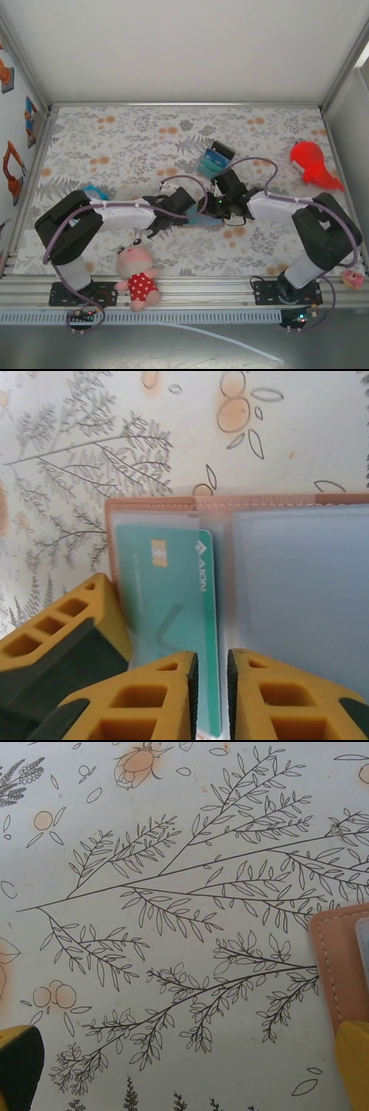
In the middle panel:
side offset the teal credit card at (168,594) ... 19 mm left
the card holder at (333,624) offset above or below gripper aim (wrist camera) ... 12 mm up
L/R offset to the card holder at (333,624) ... 37 mm right
